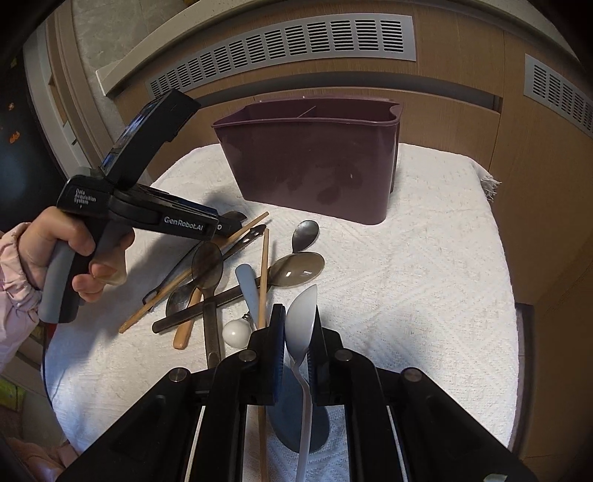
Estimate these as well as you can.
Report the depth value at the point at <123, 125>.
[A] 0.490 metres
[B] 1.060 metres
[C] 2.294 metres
[A] 0.490 metres
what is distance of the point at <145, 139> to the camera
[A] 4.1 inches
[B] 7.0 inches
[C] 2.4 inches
[A] 4.1 inches
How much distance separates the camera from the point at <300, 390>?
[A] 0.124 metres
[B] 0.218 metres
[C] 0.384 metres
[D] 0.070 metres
[A] 0.124 metres
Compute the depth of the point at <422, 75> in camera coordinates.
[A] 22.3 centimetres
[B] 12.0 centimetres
[A] 22.3 centimetres
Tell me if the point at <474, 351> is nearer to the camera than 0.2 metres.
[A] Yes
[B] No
[A] Yes
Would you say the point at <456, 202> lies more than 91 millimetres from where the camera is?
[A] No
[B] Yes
[B] Yes
